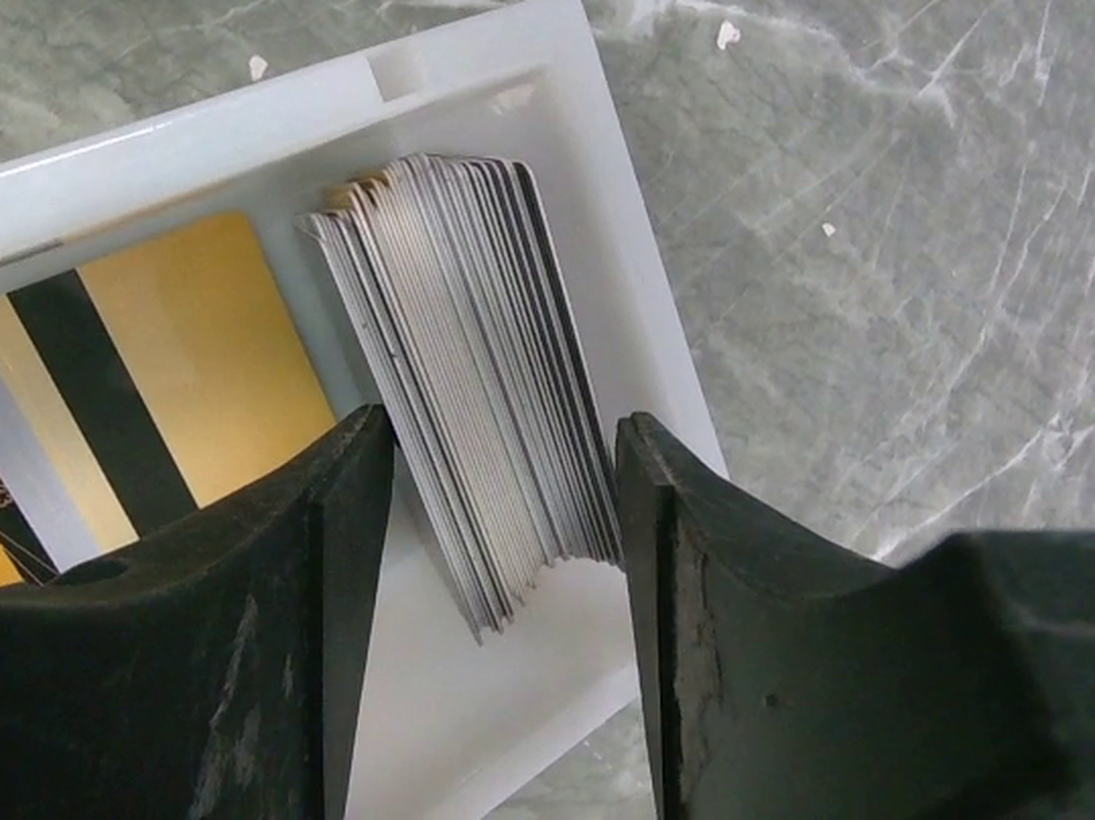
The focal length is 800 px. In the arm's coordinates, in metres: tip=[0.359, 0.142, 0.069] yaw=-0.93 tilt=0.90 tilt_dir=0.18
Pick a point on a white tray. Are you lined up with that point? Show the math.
White tray: pixel (462, 719)
Where the gripper would land if it went straight down: (520, 417)
Gap right in the image ≈ 0.003 m
Gap up in the image ≈ -0.081 m
Image right, in the arm's axes = (cos(yaw), sin(yaw)) = (cos(-0.93), sin(-0.93)) = (0.598, -0.802)
Image up, in the arm's axes = (-sin(yaw), cos(yaw)) = (0.802, 0.598)
Move = gap right * image right + gap up * image up = 0.003 * (0.598, -0.802) + (-0.081) * (0.802, 0.598) = (-0.063, -0.051) m
New position = tip + move = (0.359, 0.142) + (-0.063, -0.051) = (0.296, 0.091) m
Length of the move = sqrt((-0.063)^2 + (-0.051)^2) = 0.081 m
Lined up (within 0.02 m)? 0.081 >= 0.02, so no
